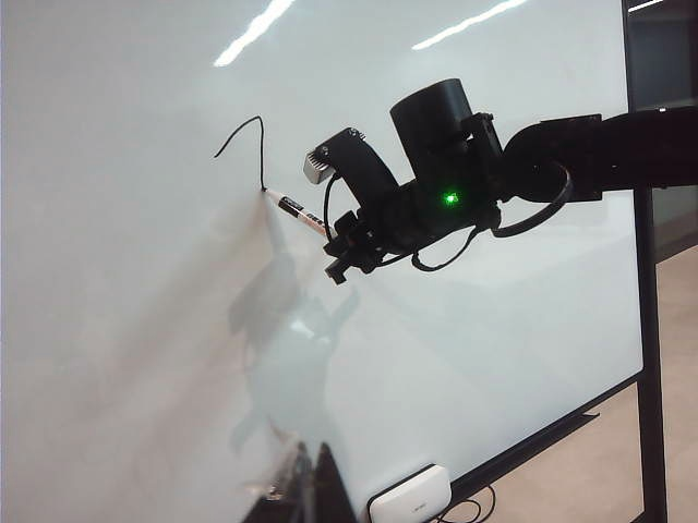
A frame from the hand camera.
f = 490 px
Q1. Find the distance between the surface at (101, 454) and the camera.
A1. 510 mm.

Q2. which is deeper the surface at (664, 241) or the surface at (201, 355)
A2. The surface at (664, 241).

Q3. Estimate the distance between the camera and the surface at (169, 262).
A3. 525 mm.

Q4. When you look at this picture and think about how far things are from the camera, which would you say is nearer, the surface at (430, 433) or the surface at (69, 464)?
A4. The surface at (69, 464).

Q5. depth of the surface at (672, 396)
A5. 2060 mm.

